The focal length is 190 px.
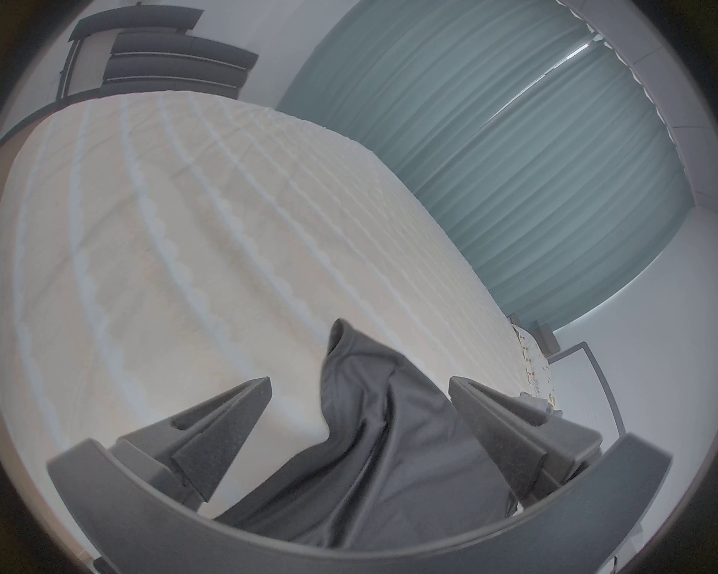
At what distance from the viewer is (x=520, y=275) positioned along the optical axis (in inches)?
47.60

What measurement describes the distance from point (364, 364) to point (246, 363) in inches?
4.25

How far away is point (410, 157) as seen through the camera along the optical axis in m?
1.237

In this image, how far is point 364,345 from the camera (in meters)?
0.188

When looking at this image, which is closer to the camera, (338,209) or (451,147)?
(338,209)

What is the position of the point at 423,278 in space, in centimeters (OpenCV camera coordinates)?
(15.1, -1.8, 43.4)

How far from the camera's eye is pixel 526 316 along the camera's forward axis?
4.247ft

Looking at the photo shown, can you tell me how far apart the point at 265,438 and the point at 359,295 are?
0.192 meters

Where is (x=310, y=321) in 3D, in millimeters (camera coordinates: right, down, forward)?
(-47, 35, 189)

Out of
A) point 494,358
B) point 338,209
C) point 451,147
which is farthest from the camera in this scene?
point 451,147

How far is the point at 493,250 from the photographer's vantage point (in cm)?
124.6

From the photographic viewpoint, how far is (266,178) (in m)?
0.260

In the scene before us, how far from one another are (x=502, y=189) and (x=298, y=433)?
159.4cm

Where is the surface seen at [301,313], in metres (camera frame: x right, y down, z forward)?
(-0.055, 0.027, 0.188)

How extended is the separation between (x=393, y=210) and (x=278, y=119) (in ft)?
1.471

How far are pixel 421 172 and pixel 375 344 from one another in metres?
1.453

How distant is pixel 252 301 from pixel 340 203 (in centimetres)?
28.1

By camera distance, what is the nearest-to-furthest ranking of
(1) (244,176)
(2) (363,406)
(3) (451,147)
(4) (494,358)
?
(2) (363,406)
(1) (244,176)
(4) (494,358)
(3) (451,147)

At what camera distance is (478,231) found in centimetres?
124.8

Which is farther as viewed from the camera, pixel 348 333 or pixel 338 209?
pixel 338 209

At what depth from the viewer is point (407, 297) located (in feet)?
1.107

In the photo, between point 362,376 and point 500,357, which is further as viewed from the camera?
point 500,357

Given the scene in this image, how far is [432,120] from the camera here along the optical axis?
1.054 metres
